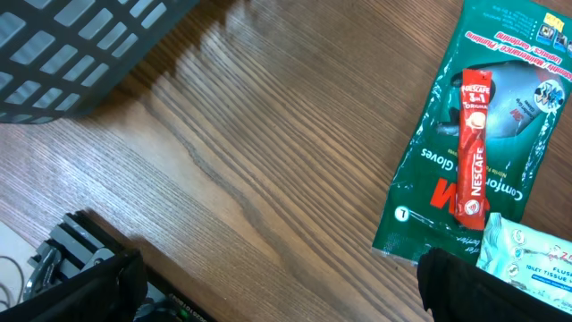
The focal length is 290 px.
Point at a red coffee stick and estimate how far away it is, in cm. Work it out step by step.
Pixel: (475, 89)
Endpoints: (469, 228), (477, 70)
Size in the image = √((477 - 469)² + (228 - 70)²) = 158 px
Real size ≈ 15.5 cm
Depth = focal length · real size / size in the image = 290 · 15.5 / 158 = 28.4 cm
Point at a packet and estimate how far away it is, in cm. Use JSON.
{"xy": [511, 40], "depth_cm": 28.6}
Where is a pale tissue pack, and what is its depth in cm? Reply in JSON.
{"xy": [525, 256], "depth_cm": 26.6}
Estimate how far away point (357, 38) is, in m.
0.304
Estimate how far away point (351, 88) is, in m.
0.302
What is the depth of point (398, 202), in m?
0.283
